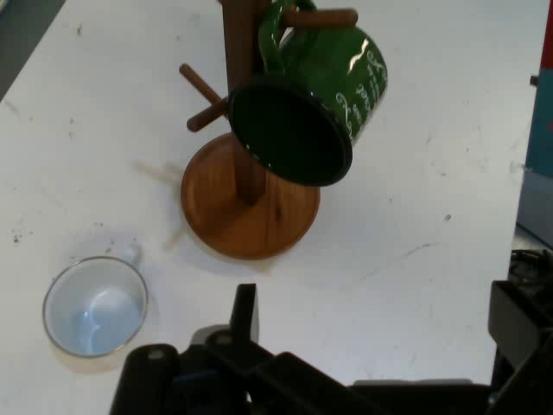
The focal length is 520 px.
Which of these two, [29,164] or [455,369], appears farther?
[29,164]

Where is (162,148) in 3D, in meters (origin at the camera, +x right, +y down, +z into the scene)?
(-0.132, -0.067, 0.599)

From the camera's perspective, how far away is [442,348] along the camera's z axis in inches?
19.98

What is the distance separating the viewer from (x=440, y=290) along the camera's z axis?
1.744 ft

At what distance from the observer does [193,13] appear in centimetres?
68.1

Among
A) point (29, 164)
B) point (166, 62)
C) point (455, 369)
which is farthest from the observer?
point (166, 62)

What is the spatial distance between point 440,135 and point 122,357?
1.372 feet

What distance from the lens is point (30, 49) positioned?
26.28 inches

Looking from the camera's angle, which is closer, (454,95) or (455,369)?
(455,369)

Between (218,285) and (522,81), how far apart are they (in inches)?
17.19

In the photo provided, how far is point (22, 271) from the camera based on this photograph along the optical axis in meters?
0.54

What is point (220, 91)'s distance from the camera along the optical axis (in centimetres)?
63.3

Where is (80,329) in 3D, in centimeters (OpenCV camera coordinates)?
(-18.6, 11.7, 50.0)

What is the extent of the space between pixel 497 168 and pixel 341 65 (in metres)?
0.34

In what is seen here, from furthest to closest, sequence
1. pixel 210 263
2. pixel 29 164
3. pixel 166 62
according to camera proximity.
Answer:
pixel 166 62, pixel 29 164, pixel 210 263

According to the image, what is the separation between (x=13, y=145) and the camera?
0.60 m

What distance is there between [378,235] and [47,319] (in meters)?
0.33

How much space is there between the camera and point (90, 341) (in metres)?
0.50

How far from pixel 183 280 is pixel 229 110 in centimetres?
24.4

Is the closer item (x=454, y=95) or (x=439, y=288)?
(x=439, y=288)

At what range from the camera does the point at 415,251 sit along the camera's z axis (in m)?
0.55

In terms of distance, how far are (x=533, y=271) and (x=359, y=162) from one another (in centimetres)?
53.0

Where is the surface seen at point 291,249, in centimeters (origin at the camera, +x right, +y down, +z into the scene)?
(1.5, 4.5, 54.9)
